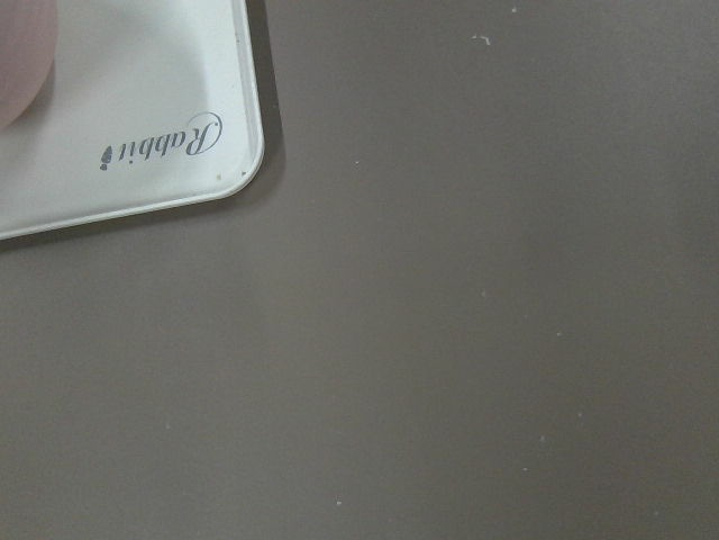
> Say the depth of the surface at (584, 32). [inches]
About 12.1 inches.
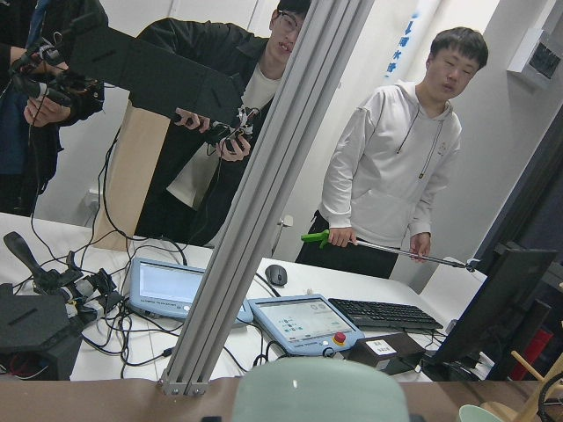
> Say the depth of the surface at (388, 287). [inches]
About 66.2 inches.
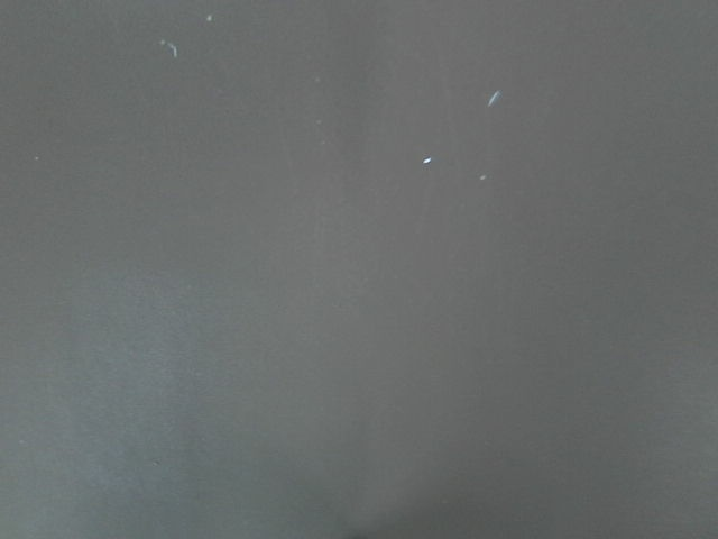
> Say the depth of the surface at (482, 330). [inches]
About 10.6 inches.
